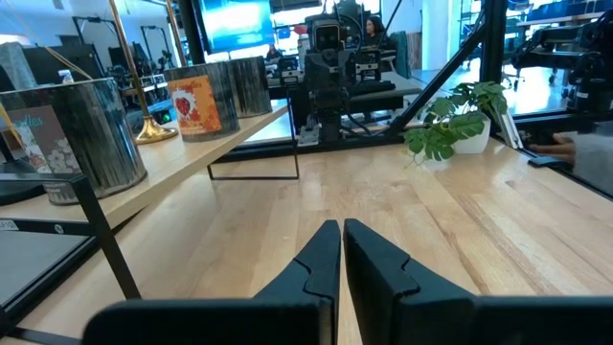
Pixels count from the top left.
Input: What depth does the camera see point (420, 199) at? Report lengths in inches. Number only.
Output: 18.9
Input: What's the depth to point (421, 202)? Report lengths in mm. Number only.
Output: 474
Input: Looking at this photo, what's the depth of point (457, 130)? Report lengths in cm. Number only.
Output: 55.6
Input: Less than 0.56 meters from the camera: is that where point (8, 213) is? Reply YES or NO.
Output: YES
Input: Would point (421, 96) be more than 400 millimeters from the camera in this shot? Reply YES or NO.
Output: YES
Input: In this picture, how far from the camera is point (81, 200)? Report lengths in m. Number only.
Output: 0.211
